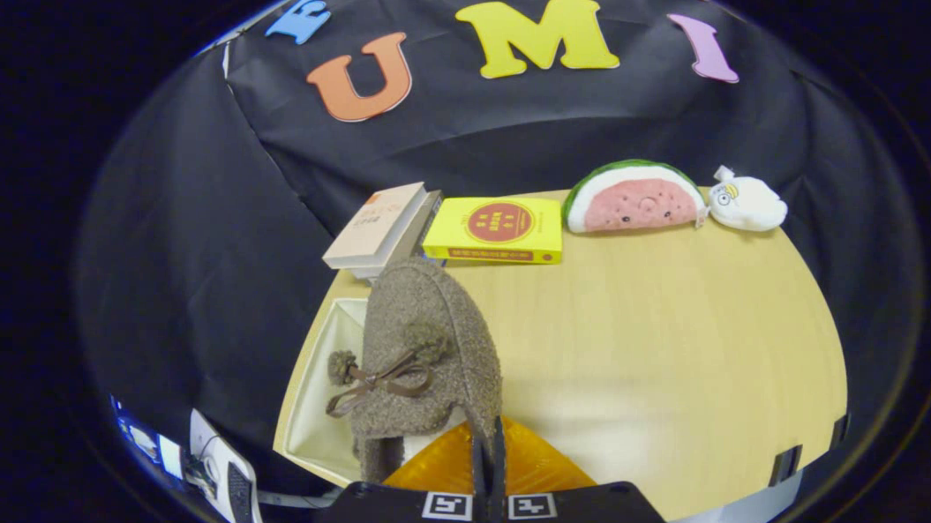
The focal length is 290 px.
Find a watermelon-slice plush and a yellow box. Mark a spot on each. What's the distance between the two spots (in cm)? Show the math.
Watermelon-slice plush: pixel (635, 193), depth ≈ 46.8 cm
Yellow box: pixel (486, 228), depth ≈ 55.9 cm
Offset across the image ≈ 29.4 cm
Depth offset = 55.9 − 46.8 = 9.1 cm
Straight-line distance = √(offset across the image² + depth offset²) = √(29.4² + 9.1²) = 30.8 cm
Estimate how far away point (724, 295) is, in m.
0.396
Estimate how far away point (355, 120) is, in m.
0.619
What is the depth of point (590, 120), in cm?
60.2
